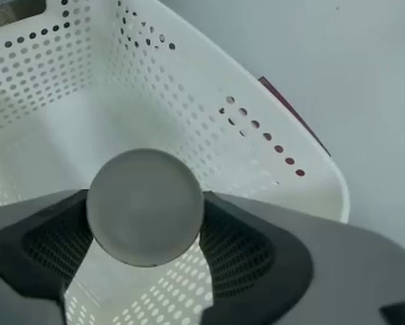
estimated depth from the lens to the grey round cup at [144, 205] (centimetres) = 7.6
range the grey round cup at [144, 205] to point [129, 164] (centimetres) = 1.8
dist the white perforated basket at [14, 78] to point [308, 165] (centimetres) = 33.7
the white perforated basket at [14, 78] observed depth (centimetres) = 13.6
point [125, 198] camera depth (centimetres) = 7.4
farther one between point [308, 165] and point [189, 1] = point [189, 1]
